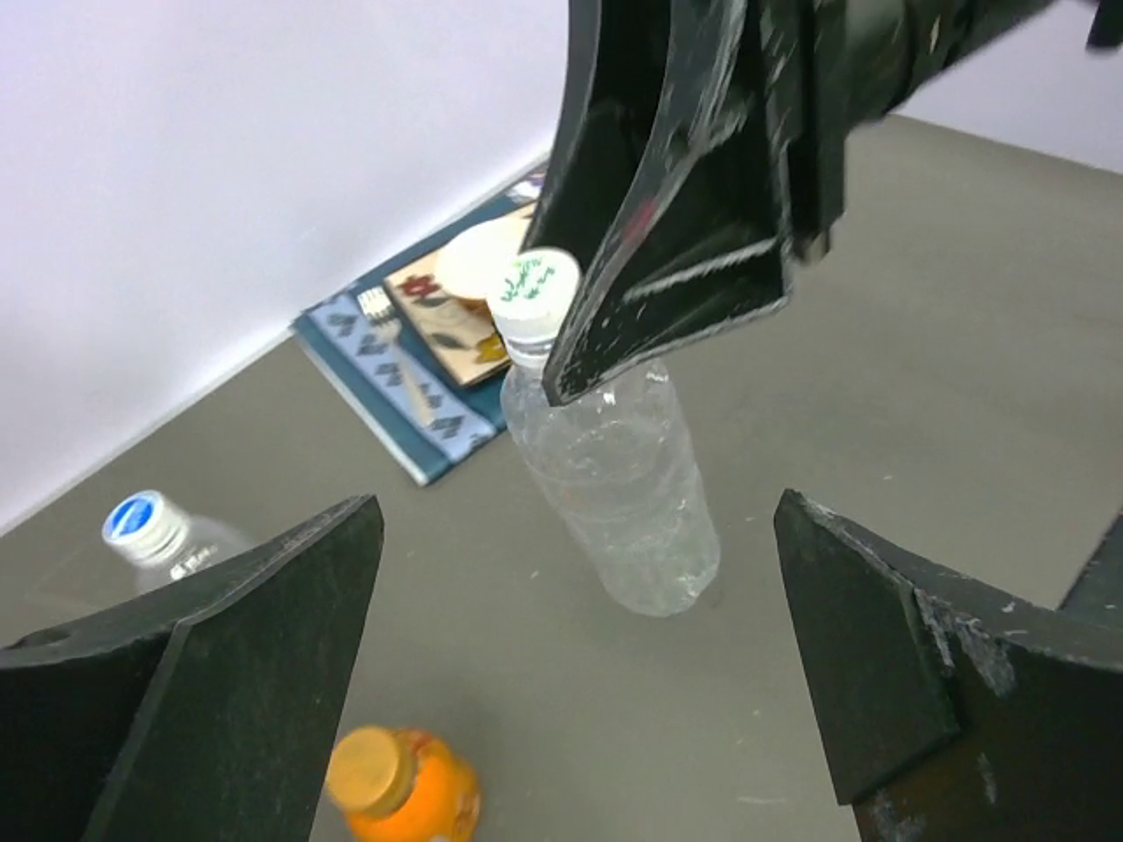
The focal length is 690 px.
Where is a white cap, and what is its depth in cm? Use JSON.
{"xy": [529, 306], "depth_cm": 19.7}
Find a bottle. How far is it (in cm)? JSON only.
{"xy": [609, 456], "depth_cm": 23.5}
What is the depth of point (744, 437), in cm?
57.0
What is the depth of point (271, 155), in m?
0.682
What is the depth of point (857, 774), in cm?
10.8
